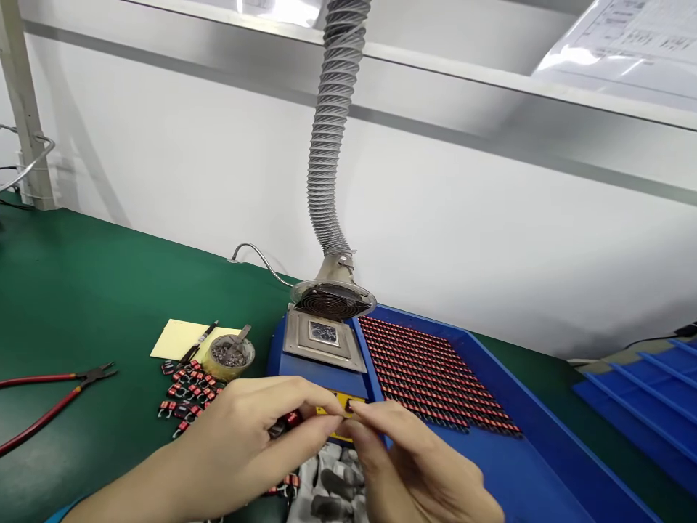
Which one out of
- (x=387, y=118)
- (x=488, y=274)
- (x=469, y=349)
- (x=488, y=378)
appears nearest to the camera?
(x=387, y=118)

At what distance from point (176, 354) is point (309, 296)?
0.939 feet

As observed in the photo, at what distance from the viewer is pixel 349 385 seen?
0.374m

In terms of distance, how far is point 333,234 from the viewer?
623 mm

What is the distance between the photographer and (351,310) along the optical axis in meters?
0.509

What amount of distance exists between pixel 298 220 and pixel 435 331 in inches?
24.39

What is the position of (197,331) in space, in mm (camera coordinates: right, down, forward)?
(-296, 194, 393)

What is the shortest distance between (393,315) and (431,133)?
63.1 centimetres

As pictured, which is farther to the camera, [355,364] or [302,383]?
[355,364]

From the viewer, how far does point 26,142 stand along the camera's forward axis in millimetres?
379

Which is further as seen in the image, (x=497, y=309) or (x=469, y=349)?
(x=497, y=309)

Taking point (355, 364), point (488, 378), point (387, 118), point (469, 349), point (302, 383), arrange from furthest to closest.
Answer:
1. point (469, 349)
2. point (488, 378)
3. point (387, 118)
4. point (355, 364)
5. point (302, 383)

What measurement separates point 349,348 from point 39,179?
1.141 meters

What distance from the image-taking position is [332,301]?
0.489 meters

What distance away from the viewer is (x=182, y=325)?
39.0cm

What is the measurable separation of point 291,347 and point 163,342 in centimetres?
23.9

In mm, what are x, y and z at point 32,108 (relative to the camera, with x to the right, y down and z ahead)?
(-840, -577, 362)

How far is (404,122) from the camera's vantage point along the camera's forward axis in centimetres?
60.4

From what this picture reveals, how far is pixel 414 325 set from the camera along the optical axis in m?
0.803

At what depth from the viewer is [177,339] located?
0.353 metres

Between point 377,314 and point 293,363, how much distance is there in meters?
0.447

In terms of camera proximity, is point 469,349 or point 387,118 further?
point 469,349

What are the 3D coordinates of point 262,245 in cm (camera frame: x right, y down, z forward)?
(-30.1, -7.7, 78.0)
